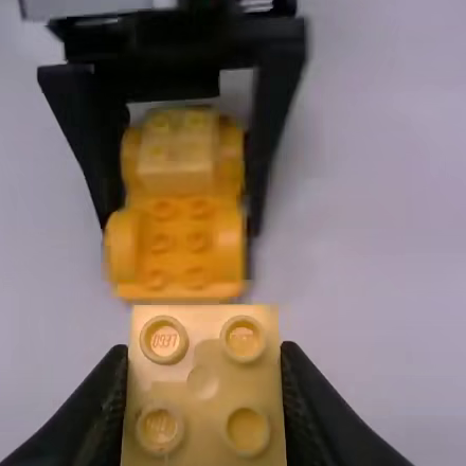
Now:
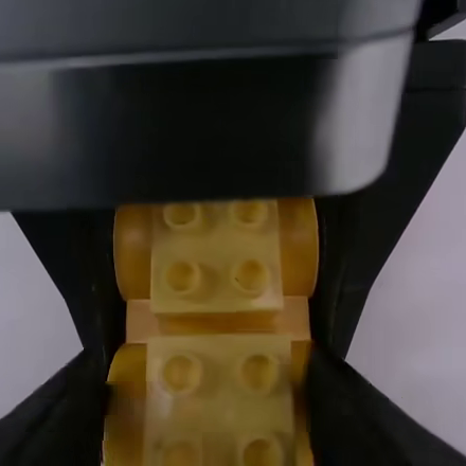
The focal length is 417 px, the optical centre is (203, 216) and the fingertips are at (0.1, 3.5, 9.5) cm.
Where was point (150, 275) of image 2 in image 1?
[140, 158]
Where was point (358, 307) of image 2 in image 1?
[260, 180]
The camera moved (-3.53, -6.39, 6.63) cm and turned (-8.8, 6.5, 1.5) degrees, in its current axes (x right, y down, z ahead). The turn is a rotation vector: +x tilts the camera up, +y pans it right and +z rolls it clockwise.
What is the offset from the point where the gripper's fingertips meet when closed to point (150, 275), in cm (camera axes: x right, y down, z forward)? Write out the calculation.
Match in image 1: (140, 158)
Lens distortion: small
Without the rotation = (140, 158) rotated by (8.8, -6.5, -1.5) degrees = (85, 91)
Parallax in y = 91 − 275 = -184 px
Pixels from centre = 91 − 216 = -125 px
Depth = (focal length × move down − pixels from centre × move ahead) ÷ parallax = (417 × (-6.39) − (-125) × 6.63) ÷ (-184) = (-2664.63 − (-828.75)) ÷ (-184) = -1835.88 ÷ (-184) = 10.0 cm
Right of the camera = (x − centre x) × depth ÷ focal length = (150 − 203) × 10.0 ÷ 417 = -1.3 cm
Down from the camera = (y − centre y) × depth ÷ focal length = (275 − 216) × 10.0 ÷ 417 = 1.4 cm
From the fingertips = (right, down, depth) − fingertips = (-1.3, 1.4, 10.0) − (0.1, 3.5, 9.5) = (-1.4, -2.1, 0.5) cm
Between the fingers? maybe
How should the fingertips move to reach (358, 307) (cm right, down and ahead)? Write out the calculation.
Match in image 1: (260, 180)
Lens distortion: small
Without the rotation = (260, 180) rotated by (8.8, -6.5, -1.5) degrees = (211, 114)
Parallax in y = 114 − 307 = -193 px
Pixels from centre = 114 − 216 = -102 px
Depth = (focal length × move down − pixels from centre × move ahead) ÷ parallax = (417 × (-6.39) − (-102) × 6.63) ÷ (-193) = (-2664.63 − (-676.26)) ÷ (-193) = -1988.37 ÷ (-193) = 10.3 cm
Right of the camera = (x − centre x) × depth ÷ focal length = (358 − 203) × 10.3 ÷ 417 = 3.8 cm
Down from the camera = (y − centre y) × depth ÷ focal length = (307 − 216) × 10.3 ÷ 417 = 2.2 cm
From the fingertips = (right, down, depth) − fingertips = (3.8, 2.2, 10.3) − (0.1, 3.5, 9.5) = (3.7, -1.3, 0.8) cm
Between the fingers? maybe
